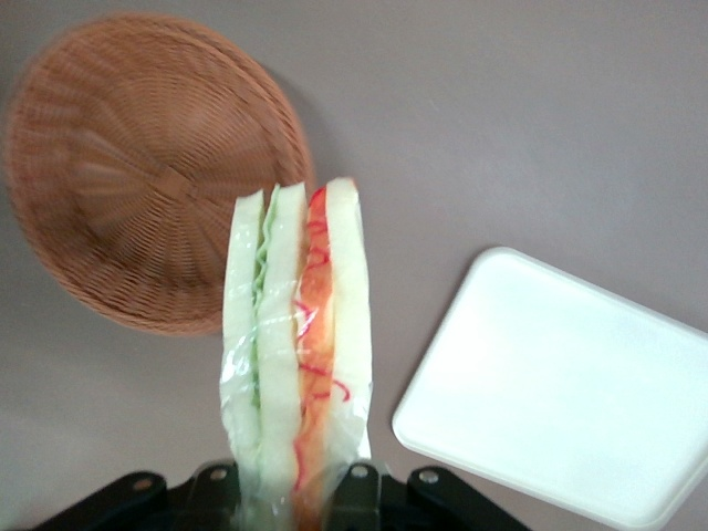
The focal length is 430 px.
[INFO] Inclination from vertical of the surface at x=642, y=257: 90°
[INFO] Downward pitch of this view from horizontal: 75°
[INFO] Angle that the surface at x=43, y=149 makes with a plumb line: 32°
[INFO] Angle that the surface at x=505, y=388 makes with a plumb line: 90°
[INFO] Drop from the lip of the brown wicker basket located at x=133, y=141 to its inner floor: 4.5 cm
